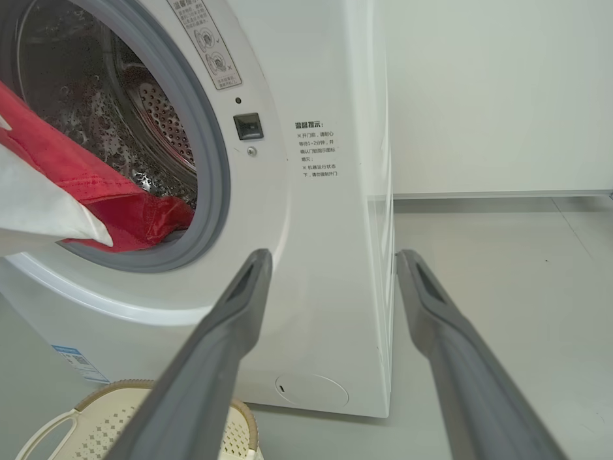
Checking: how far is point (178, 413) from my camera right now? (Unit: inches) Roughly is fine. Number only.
2
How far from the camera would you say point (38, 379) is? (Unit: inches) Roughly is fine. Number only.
26
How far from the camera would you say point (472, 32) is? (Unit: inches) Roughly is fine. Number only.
24
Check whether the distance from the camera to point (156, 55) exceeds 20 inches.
No.
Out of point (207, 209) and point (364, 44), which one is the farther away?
point (207, 209)
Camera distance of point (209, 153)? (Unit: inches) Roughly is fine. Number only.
11
